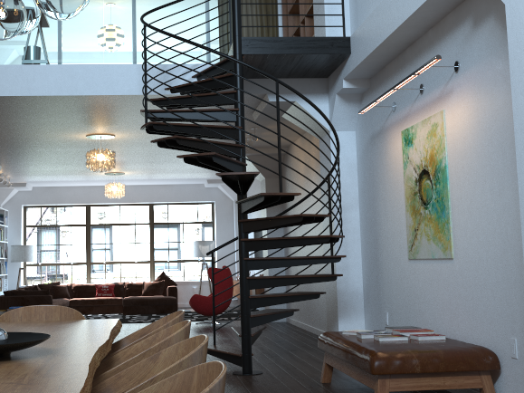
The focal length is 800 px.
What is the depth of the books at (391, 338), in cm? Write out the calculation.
Edges: (373, 338), (409, 338)
Real size ~ 27.2 cm
Apparent size = 409 - 373 = 36 px
Depth = focal length * real size / apparent size = 800 * 27.2 / 36 = 604.4 cm
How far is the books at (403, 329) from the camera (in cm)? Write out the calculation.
Edges: (385, 329), (425, 329)
Real size ~ 34.4 cm
Apparent size = 425 - 385 = 40 px
Depth = focal length * real size / apparent size = 800 * 34.4 / 40 = 688.0 cm
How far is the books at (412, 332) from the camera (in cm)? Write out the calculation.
Edges: (392, 332), (434, 331)
Real size ~ 33.6 cm
Apparent size = sqrt((434 - 392)**2 + (332 - 331)**2) = 42 px
Depth = focal length * real size / apparent size = 800 * 33.6 / 42 = 640.0 cm
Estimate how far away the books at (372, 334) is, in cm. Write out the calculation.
Edges: (358, 334), (392, 333)
Real size ~ 27.5 cm
Apparent size = sqrt((392 - 358)**2 + (334 - 333)**2) = 34 px
Depth = focal length * real size / apparent size = 800 * 27.5 / 34 = 647.1 cm
